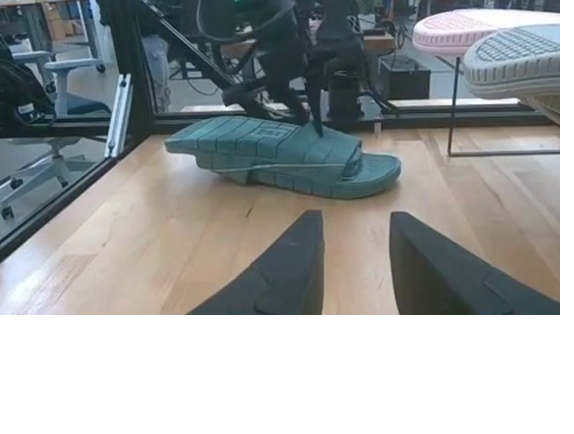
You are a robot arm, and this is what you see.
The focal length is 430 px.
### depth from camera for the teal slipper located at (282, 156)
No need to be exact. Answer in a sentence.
From the viewpoint of this photo, the teal slipper located at (282, 156) is 53 cm away.

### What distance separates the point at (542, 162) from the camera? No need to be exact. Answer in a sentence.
The point at (542, 162) sits 58 cm from the camera.

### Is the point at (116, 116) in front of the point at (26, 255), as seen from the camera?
nope

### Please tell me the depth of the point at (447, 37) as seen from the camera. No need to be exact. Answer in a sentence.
In camera coordinates, the point at (447, 37) has a depth of 33 cm.

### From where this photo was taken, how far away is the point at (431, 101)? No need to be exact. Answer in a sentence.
The camera sees the point at (431, 101) at a depth of 82 cm.

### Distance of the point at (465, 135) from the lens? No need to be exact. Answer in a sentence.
The z-distance from the camera to the point at (465, 135) is 70 cm.

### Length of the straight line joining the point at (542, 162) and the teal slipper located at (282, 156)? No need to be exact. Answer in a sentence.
The vector from the point at (542, 162) to the teal slipper located at (282, 156) has a length of 37 cm.

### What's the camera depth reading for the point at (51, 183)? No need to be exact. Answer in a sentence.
Looking through the camera, the point at (51, 183) is about 283 cm away.

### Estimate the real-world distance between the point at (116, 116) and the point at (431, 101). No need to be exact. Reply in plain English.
Straight-line distance, the point at (116, 116) to the point at (431, 101): 57 cm.

